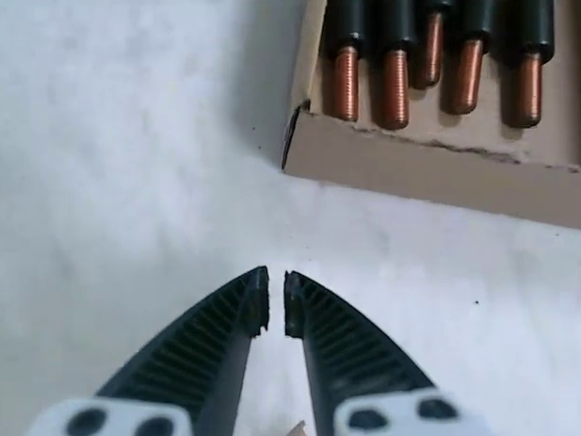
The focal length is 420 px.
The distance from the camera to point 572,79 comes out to 19.2 cm.
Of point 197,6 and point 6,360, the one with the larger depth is point 197,6.
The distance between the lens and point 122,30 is 17.5 cm.
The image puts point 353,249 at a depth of 16.7 cm.
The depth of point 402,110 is 16.5 cm.
